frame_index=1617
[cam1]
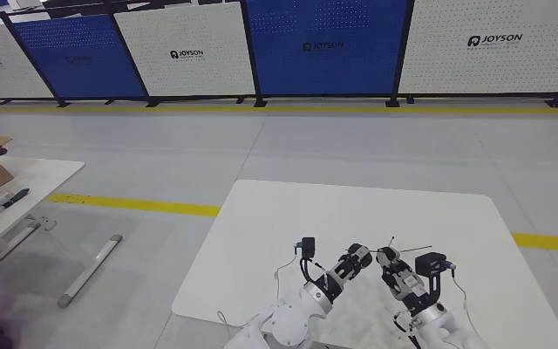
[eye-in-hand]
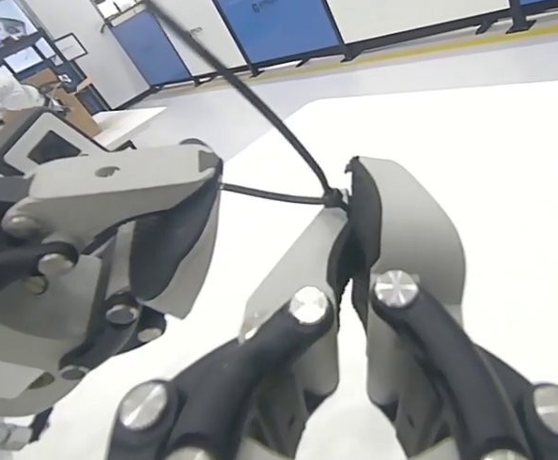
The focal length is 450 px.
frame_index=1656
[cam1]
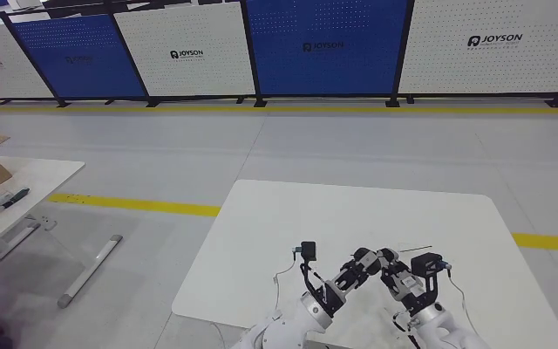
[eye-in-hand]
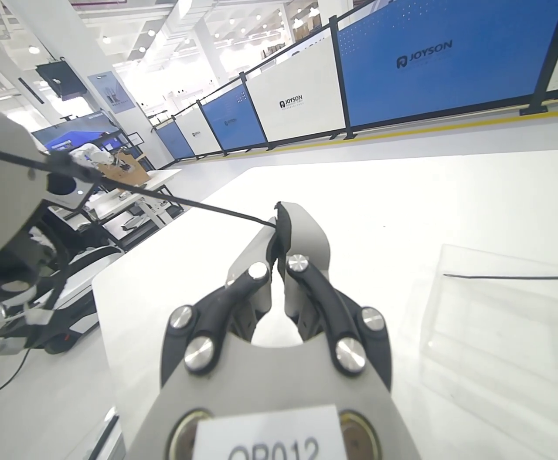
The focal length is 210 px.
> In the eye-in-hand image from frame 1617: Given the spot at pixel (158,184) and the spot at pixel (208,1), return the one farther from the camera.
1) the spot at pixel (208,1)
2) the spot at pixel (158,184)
1) the spot at pixel (208,1)
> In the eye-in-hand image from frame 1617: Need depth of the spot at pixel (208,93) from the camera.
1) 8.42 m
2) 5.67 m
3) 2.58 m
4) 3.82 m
4) 3.82 m
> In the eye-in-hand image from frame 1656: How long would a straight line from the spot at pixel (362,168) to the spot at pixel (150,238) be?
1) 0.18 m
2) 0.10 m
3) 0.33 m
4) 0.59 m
4) 0.59 m
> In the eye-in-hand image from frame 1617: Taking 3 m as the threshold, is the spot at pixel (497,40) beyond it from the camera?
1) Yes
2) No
2) No
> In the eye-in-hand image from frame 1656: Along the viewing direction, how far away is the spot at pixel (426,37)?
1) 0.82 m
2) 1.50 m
2) 1.50 m
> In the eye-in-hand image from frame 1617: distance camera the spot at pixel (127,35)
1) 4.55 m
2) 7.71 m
1) 4.55 m
